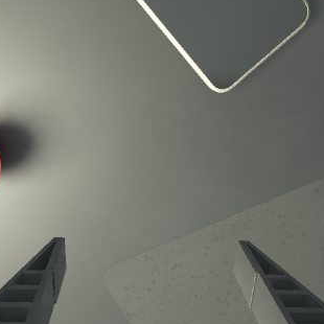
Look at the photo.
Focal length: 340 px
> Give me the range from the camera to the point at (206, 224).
247 millimeters.
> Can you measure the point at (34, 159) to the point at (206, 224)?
130 millimeters.
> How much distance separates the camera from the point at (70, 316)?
263 millimeters.
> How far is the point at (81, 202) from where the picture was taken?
231 millimeters.
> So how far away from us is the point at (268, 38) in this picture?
200 millimeters.
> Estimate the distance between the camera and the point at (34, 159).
217 millimeters.
